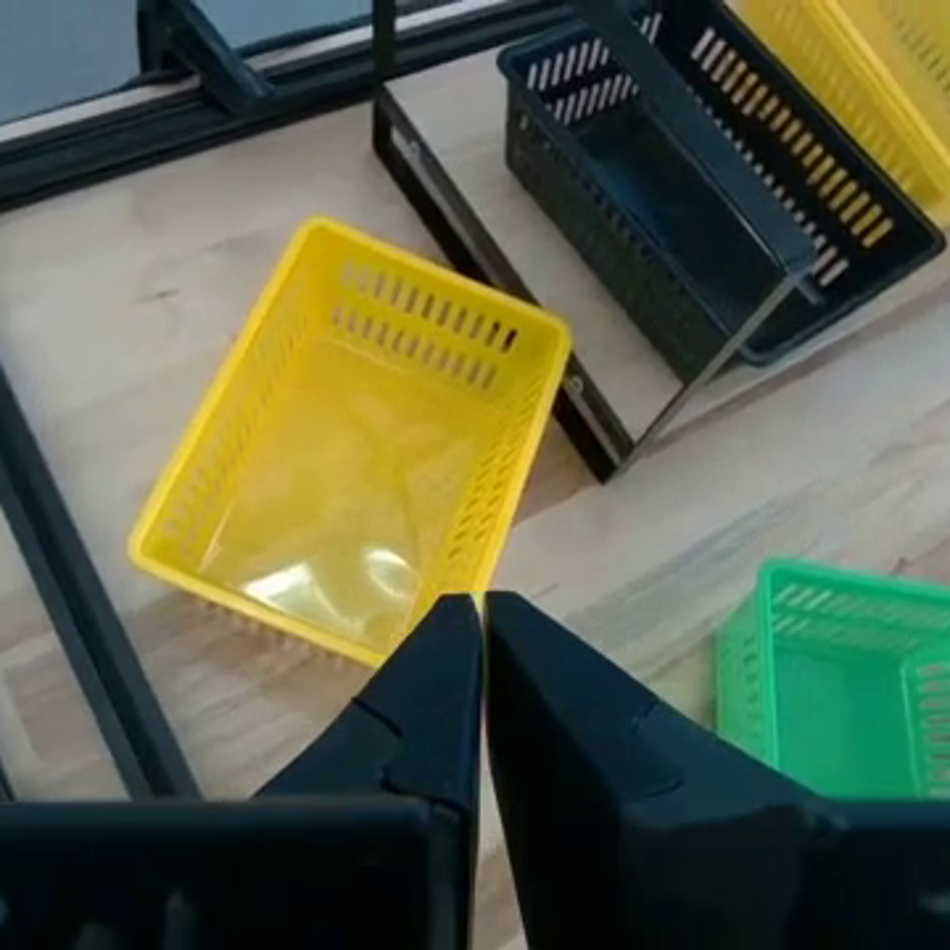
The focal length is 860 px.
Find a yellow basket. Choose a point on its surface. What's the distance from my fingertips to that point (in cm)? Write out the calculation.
Where the fingertips would meet: pixel (478, 633), depth ≈ 11.0 cm
Yellow basket: pixel (349, 434), depth ≈ 36.0 cm
Ahead = object depth - fingertip depth = 36.0 - 11.0 = 25.0 cm
Right of the fingertips ≈ -3.1 cm
Down from the fingertips ≈ -4.0 cm
Total distance = sqrt(ahead^2 + right^2 + down^2) = sqrt(25.0^2 + (-3.1)^2 + (-4.0)^2) = 25.5 cm
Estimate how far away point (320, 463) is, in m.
0.353
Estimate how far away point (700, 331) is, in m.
0.307
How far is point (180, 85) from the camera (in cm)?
40.0
